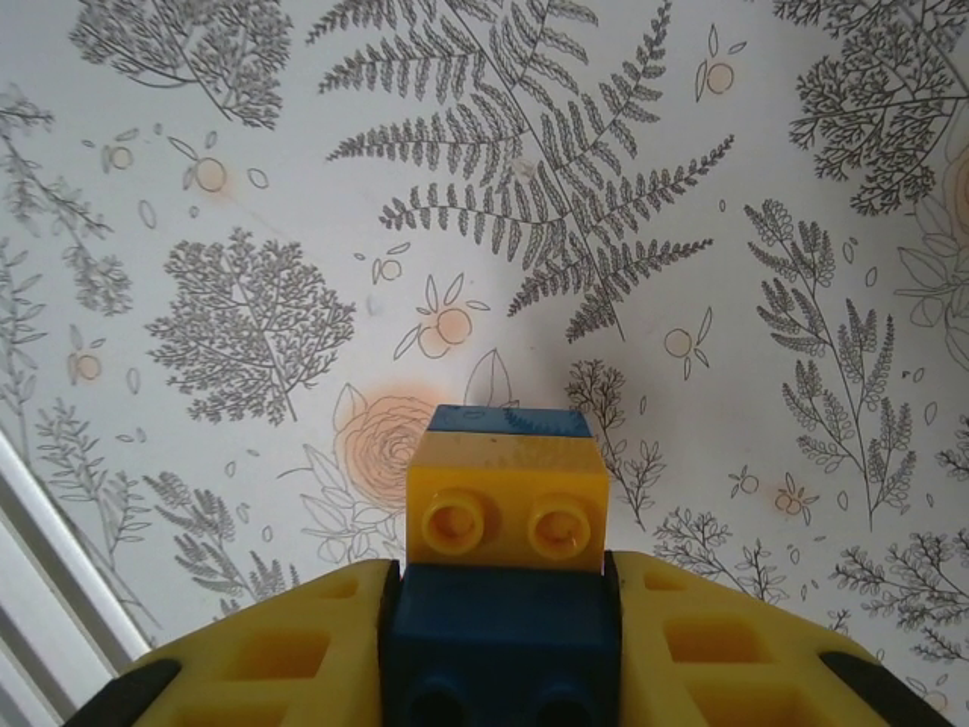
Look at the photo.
**What's the camera depth reading for the yellow lego block at (492, 499)?**
About 89 mm

**Quick check: the yellow lego block at (492, 499) wider than 20 mm? Return a boolean.**
True

